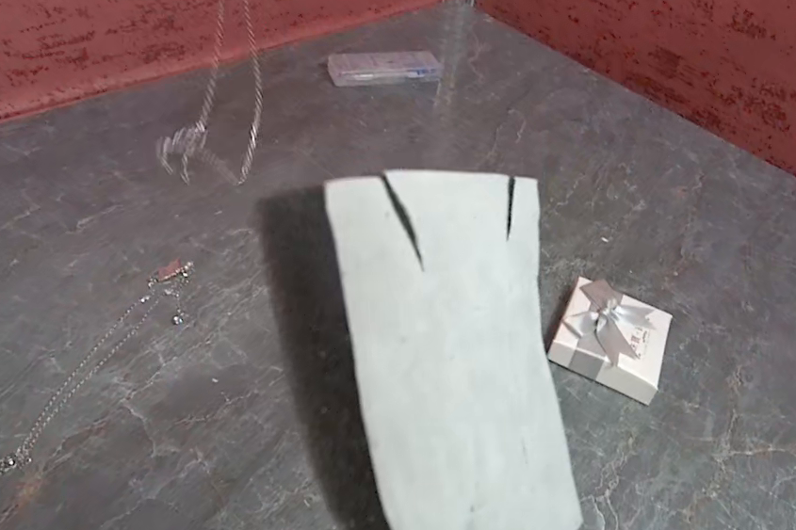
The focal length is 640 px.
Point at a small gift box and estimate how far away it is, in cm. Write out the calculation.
Location: (609, 330)
Edge pixels: (563, 314), (662, 359)
Apparent size = sqrt((662 - 563)**2 + (359 - 314)**2) = 109 px
Physical size ~ 7.4 cm
Depth = focal length * physical size / apparent size = 640 * 7.4 / 109 = 43.4 cm
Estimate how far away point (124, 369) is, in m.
0.400
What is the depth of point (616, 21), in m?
0.830
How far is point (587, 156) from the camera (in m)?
0.670
